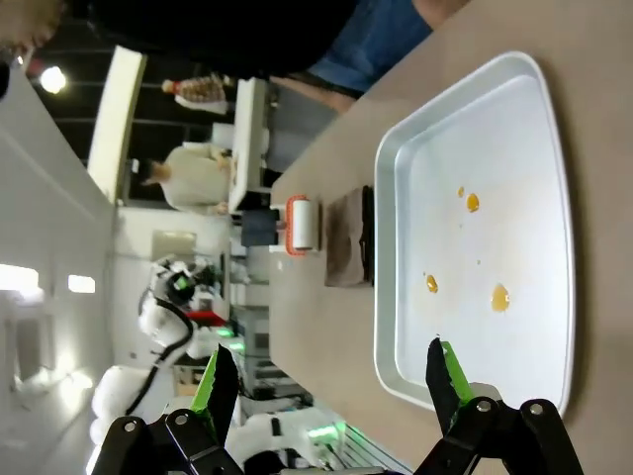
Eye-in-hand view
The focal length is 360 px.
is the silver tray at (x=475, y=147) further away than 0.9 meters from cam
nope
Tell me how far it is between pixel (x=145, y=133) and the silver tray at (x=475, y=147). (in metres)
5.73 meters
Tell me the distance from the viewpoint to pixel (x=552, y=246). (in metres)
0.26 meters
